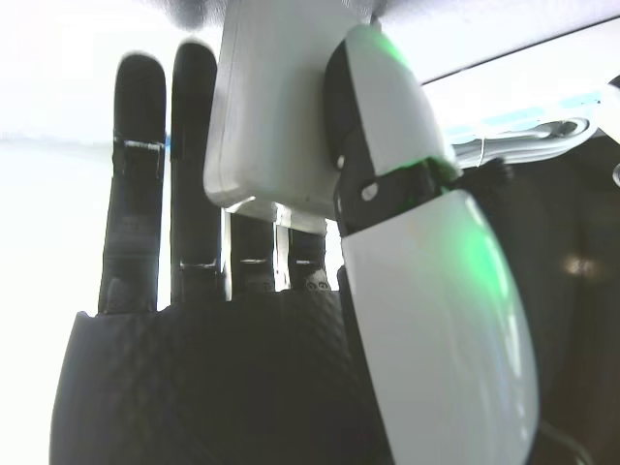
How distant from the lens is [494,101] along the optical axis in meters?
0.189

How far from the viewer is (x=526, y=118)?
0.197 metres

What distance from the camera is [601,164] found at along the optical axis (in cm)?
52.0

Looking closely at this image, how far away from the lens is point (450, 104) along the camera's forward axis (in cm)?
20.2

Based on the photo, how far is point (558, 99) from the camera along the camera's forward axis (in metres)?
0.176

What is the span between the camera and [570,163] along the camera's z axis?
1.776 feet
